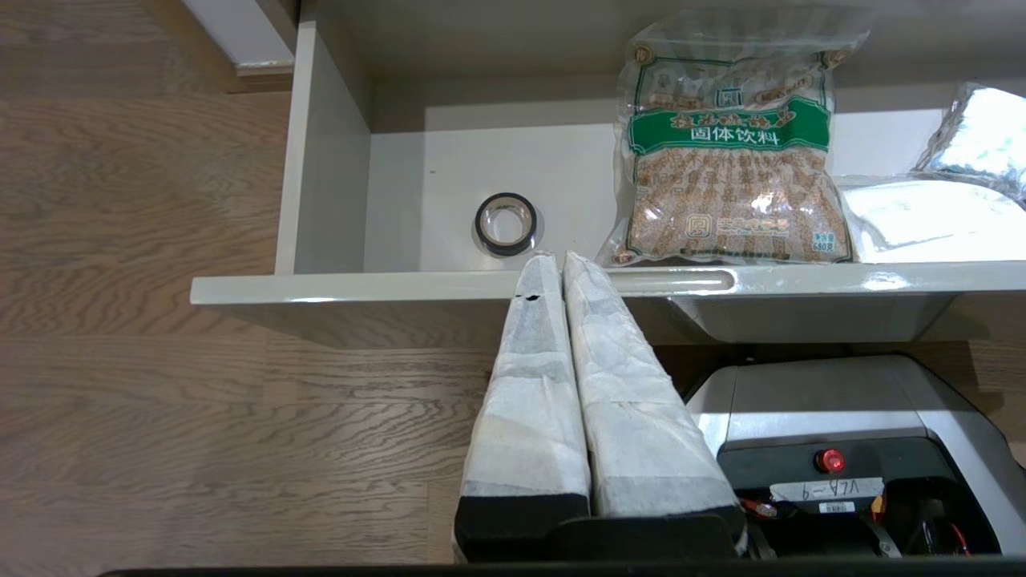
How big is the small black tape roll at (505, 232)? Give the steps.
True span ≈ 6.7 cm
Opposite edges: (505, 192), (505, 256)
Apparent span = 256 − 192 = 64 px
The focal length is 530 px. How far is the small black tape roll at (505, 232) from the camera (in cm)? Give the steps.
Distance = focal length × true span ÷ apparent span = 530 × 6.7 ÷ 64 = 55.5 cm
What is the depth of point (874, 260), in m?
0.47
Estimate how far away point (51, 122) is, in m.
1.11
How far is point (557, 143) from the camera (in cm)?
57.4
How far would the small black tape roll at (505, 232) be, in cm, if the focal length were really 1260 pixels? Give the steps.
Distance = focal length × true span ÷ apparent span = 1260 × 6.7 ÷ 64 = 131.9 cm
